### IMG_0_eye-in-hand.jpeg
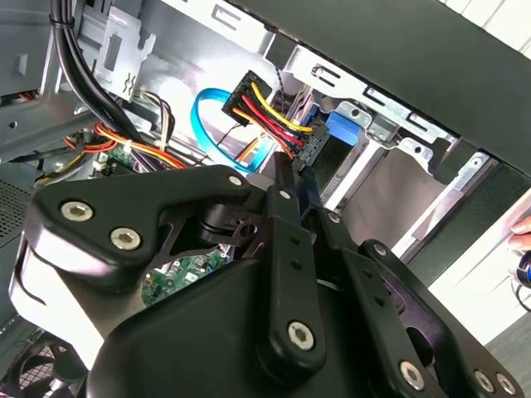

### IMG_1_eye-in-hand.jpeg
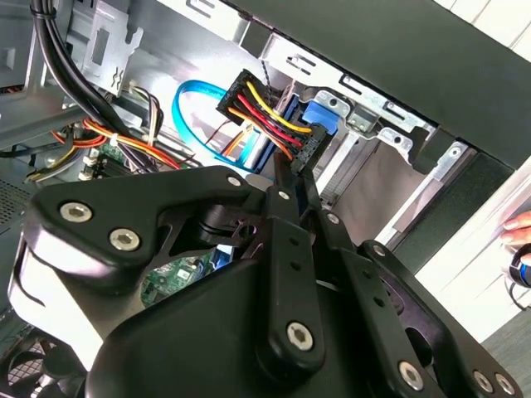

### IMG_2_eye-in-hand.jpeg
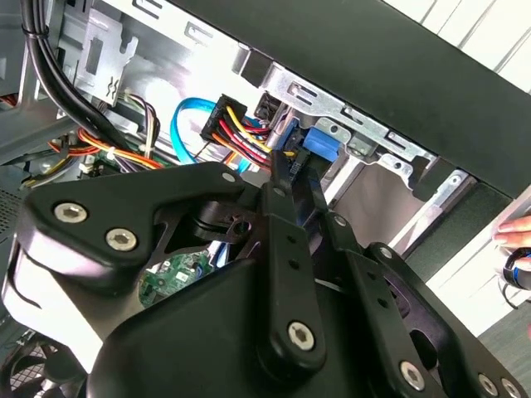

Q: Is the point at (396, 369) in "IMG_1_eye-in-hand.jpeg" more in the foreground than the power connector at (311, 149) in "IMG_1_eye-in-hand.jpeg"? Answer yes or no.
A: Yes.
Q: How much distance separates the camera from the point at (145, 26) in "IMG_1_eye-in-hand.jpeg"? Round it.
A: 30 centimetres.
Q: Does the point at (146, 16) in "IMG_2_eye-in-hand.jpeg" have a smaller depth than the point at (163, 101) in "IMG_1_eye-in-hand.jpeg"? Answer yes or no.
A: Yes.
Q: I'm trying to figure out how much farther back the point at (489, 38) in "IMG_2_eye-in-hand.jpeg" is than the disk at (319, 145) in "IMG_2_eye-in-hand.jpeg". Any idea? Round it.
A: 12 centimetres.
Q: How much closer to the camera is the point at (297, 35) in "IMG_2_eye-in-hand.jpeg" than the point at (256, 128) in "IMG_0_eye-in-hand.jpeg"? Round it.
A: 20 centimetres.
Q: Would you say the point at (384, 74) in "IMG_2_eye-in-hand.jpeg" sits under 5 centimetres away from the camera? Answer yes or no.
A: No.
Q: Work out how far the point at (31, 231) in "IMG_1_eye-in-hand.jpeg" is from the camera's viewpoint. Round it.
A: 7 centimetres.
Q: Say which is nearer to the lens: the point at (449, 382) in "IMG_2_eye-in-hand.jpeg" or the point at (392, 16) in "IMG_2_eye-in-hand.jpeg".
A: The point at (449, 382) in "IMG_2_eye-in-hand.jpeg".
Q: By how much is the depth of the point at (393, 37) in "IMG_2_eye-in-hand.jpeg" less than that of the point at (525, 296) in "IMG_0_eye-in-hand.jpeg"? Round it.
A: 26 centimetres.
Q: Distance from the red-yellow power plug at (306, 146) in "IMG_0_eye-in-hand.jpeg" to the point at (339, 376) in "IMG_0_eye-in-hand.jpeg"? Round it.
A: 12 centimetres.
